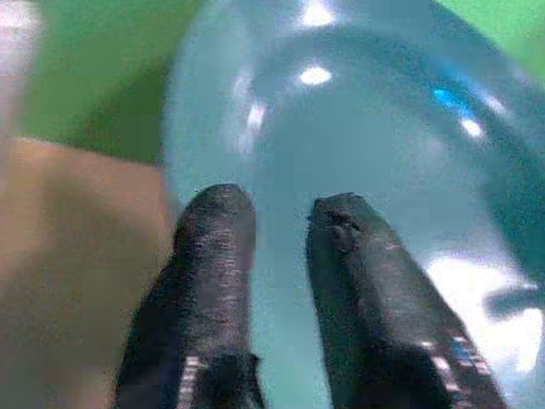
how far between the surface at (480, 377) and the surface at (492, 120) About 0.219 m
Distance from camera to the surface at (492, 120) minus distance to the surface at (480, 377): what is it? About 0.191 m
please estimate depth for the surface at (51, 198) About 0.255 m
